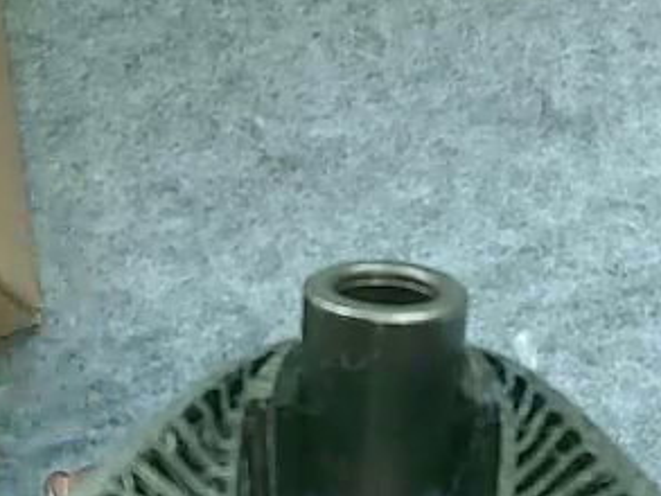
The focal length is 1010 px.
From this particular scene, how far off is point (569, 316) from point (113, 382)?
0.108m

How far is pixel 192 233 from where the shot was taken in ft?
0.860

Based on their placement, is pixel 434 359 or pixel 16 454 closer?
pixel 434 359

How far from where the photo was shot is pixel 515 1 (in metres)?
0.270

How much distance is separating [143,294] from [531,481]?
0.172 metres

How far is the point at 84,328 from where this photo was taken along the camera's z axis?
258mm

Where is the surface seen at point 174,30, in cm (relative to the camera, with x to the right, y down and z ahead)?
(-4.4, -6.2, 29.1)

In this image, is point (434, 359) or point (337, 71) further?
point (337, 71)

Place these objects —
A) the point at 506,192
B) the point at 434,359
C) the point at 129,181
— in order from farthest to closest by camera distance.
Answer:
the point at 129,181 > the point at 506,192 > the point at 434,359

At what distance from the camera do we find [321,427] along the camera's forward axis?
11.0 cm

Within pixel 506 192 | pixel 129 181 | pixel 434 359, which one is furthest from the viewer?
pixel 129 181

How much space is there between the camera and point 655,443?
21.7cm

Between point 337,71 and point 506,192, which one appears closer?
point 506,192

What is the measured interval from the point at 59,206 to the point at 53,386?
4.9cm

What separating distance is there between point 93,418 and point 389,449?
0.154 m

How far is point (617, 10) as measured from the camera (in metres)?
0.262

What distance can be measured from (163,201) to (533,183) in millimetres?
95

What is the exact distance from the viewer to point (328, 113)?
268 mm

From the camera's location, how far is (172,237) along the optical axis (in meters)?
0.263

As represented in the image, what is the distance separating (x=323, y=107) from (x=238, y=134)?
24 millimetres

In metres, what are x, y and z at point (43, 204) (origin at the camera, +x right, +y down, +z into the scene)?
(-0.074, -0.012, 0.276)

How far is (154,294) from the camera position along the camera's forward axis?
0.258 metres

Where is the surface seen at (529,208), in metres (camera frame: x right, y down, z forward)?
(0.048, -0.009, 0.245)
